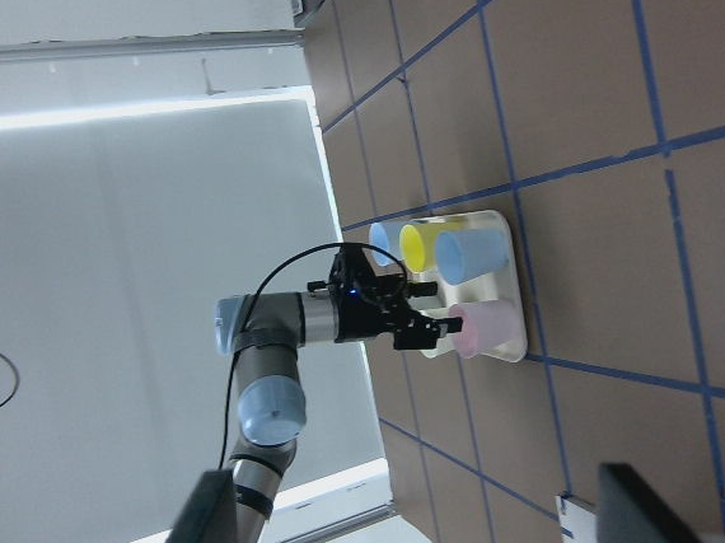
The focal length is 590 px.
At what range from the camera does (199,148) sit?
222.5 centimetres

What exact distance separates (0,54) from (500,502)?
1276mm

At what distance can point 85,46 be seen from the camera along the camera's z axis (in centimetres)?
123.6

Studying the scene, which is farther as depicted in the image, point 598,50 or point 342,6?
point 342,6

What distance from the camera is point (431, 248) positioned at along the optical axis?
0.895 meters

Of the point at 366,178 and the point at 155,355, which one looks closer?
the point at 366,178

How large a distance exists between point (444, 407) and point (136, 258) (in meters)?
1.443

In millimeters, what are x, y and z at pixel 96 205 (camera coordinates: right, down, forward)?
(-948, -236, 2108)

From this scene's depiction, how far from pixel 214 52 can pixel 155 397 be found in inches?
50.70

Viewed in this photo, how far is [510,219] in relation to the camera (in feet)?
2.621

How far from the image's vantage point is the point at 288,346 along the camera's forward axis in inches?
28.03

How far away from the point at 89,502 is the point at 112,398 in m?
0.351

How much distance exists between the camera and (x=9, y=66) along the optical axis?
121.3cm

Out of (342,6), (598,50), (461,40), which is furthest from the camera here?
(342,6)

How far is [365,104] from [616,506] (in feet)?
3.596

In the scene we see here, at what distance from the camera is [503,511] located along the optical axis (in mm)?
984

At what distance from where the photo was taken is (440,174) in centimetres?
94.8

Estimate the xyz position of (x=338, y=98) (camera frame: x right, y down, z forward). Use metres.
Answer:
(-0.051, -0.379, 1.283)

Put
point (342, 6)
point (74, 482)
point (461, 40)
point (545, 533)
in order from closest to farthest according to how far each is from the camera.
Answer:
point (461, 40) < point (545, 533) < point (342, 6) < point (74, 482)

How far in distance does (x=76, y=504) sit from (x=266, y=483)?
1639mm

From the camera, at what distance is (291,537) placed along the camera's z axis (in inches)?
57.89

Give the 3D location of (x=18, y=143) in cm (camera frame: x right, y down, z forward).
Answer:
(-118.8, -44.4, 204.1)

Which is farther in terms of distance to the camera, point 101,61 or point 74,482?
point 74,482
